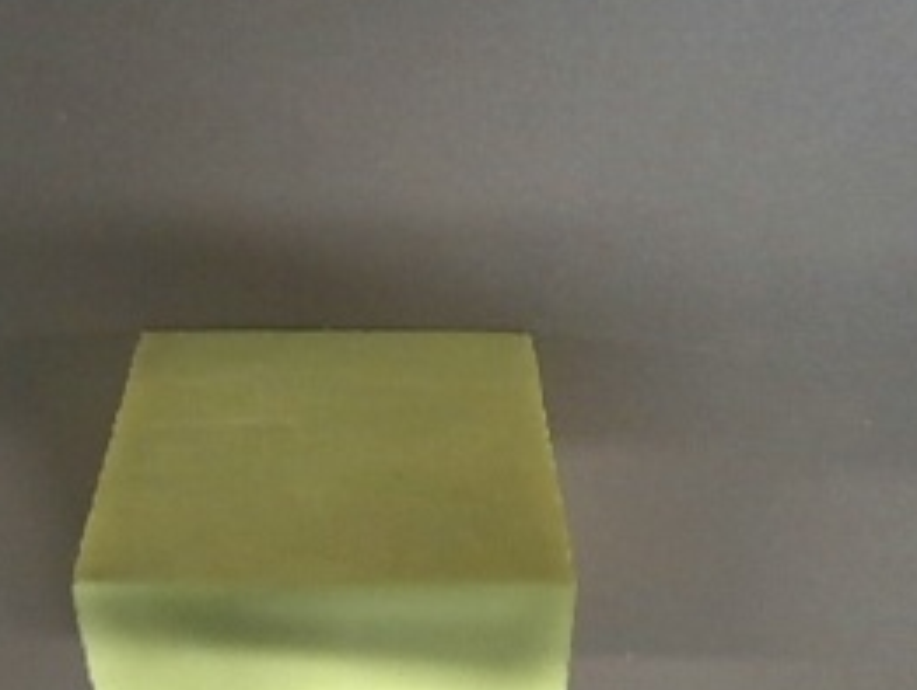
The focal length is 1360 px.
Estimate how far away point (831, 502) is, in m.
0.229
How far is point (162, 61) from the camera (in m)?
0.196
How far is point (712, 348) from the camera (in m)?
0.215
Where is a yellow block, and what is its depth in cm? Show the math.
Location: (327, 600)
Edge pixels: (75, 609), (575, 609)
Size in the image = 575 - 75 = 500 px
Real size ≈ 6.3 cm
Distance = focal length * real size / size in the image = 1360 * 6.3 / 500 = 17.1 cm
